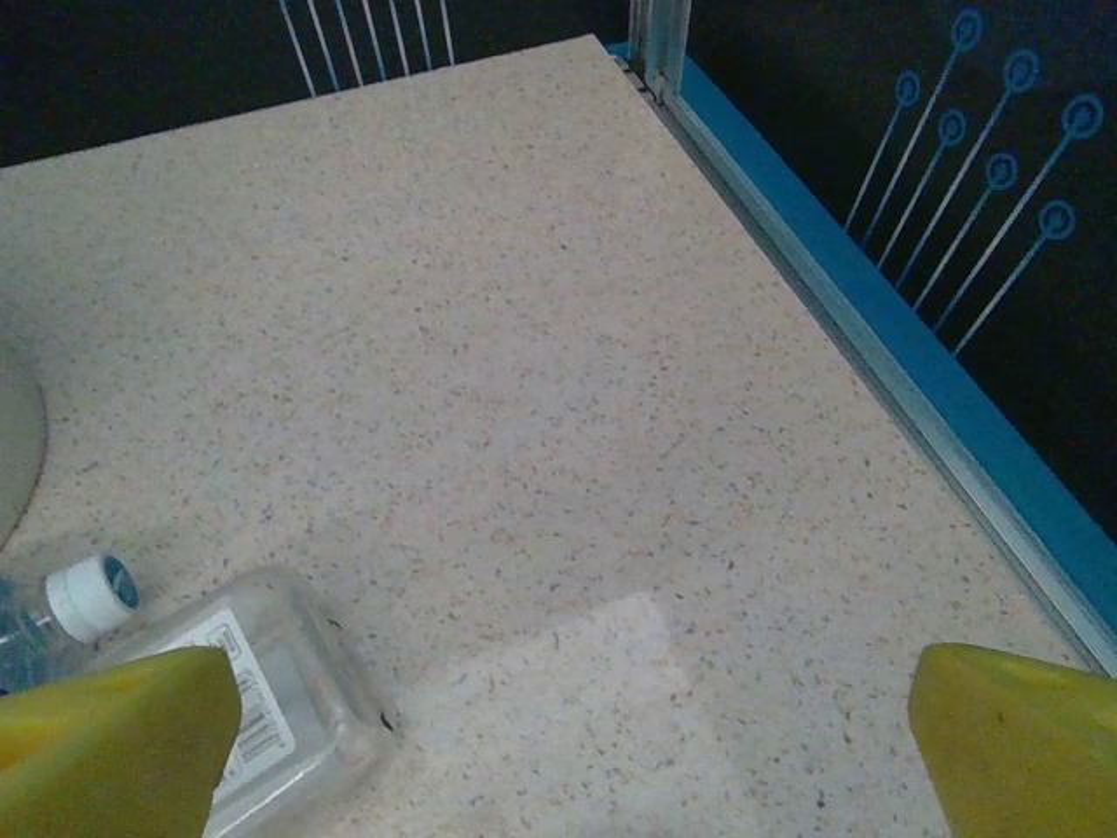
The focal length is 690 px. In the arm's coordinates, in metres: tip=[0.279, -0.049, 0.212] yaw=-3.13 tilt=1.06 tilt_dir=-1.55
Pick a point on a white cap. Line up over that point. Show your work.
White cap: pixel (91, 594)
Where the gripper would land: (580, 816)
Error right in the image ≈ -0.190 m
Error up in the image ≈ 0.071 m
Image right, in the arm's axes = (cos(yaw), sin(yaw)) = (cos(-3.13), sin(-3.13)) = (-1.000, -0.012)
Image up, in the arm's axes = (-sin(yaw), cos(yaw)) = (0.012, -1.000)
Move = error right × image right + error up × image up = -0.190 × (-1.000, -0.012) + 0.071 × (0.012, -1.000) = (0.191, -0.069) m
New position = tip + move = (0.279, -0.049) + (0.191, -0.069) = (0.470, -0.118) m
Distance to move = √(0.191² + (-0.069)²) = 0.203 m
Lined up before the move (within 0.02 m)? 0.203 ≥ 0.02, so no
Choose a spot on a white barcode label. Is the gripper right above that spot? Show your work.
White barcode label: pixel (266, 741)
Where the gripper would land: (580, 816)
Error right in the image ≈ -0.105 m
Error up in the image ≈ 0.017 m
Image right, in the arm's axes = (cos(yaw), sin(yaw)) = (cos(-3.13), sin(-3.13)) = (-1.000, -0.012)
Image up, in the arm's axes = (-sin(yaw), cos(yaw)) = (0.012, -1.000)
Move = error right × image right + error up × image up = -0.105 × (-1.000, -0.012) + 0.017 × (0.012, -1.000) = (0.105, -0.016) m
New position = tip + move = (0.279, -0.049) + (0.105, -0.016) = (0.384, -0.065) m
Distance to move = √(0.105² + (-0.016)²) = 0.106 m
Lined up (within 0.02 m)? 0.106 ≥ 0.02, so no
